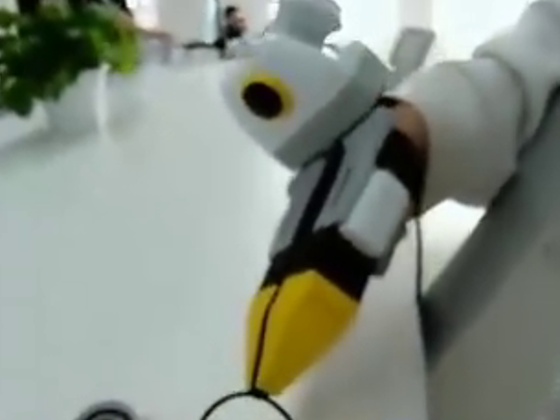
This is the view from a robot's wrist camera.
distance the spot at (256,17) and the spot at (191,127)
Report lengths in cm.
The spot at (191,127) lies at a distance from the spot at (256,17) of about 477.9 cm.
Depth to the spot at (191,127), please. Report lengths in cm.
The spot at (191,127) is at a depth of 69.1 cm.
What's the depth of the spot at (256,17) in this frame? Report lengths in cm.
From the viewpoint of this photo, the spot at (256,17) is 479.7 cm away.
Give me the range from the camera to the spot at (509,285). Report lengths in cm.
From the viewpoint of this photo, the spot at (509,285) is 22.0 cm away.
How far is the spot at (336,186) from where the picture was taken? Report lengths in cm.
The z-distance from the camera to the spot at (336,186) is 17.6 cm.
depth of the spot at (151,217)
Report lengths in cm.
The camera depth at the spot at (151,217) is 39.0 cm.
